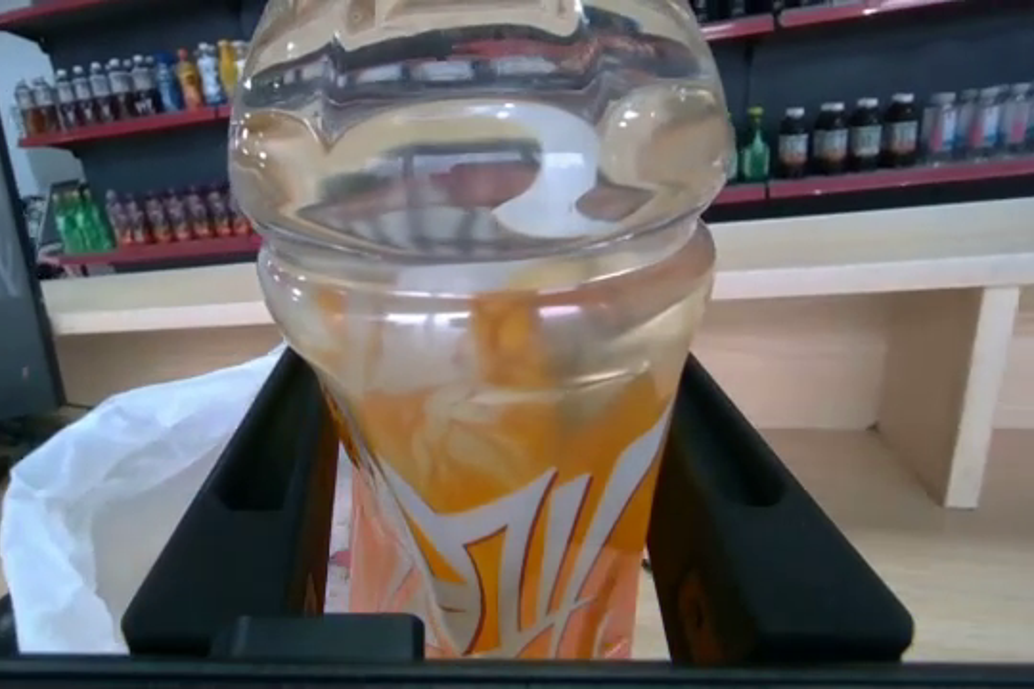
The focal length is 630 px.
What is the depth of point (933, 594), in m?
0.364
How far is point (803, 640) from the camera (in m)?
0.064
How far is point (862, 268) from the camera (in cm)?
37.9
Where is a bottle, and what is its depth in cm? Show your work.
Position in the image: (791, 134)
Opposite edges: (792, 179), (796, 108)
Size in pixels = sqrt((796 - 792)**2 + (179 - 108)**2) = 71 px
True size ~ 18.2 cm
Distance = focal length * true size / size in pixels = 630 * 18.2 / 71 = 161.5 cm
